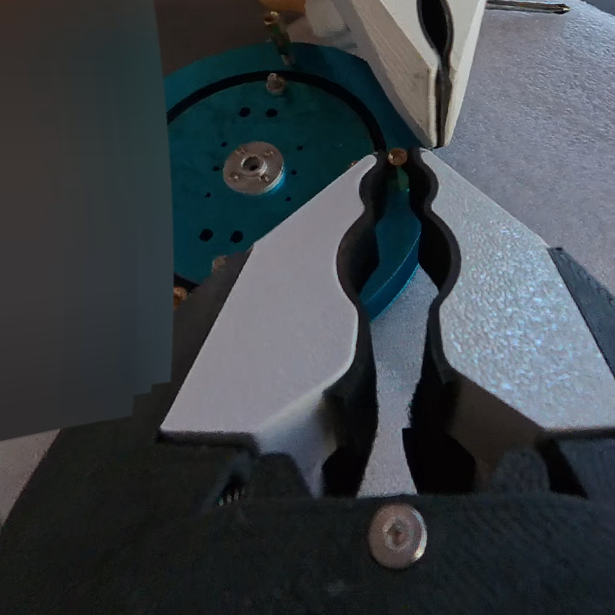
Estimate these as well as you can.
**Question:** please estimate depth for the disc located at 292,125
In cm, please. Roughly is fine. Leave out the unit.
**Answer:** 17

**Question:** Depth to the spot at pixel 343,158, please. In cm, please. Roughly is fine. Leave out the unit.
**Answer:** 16

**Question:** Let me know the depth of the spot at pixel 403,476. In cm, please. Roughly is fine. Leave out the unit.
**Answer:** 15

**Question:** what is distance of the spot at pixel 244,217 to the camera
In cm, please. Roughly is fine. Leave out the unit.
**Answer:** 16

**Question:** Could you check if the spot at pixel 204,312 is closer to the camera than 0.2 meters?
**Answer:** yes

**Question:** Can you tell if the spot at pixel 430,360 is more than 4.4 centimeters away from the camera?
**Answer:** yes

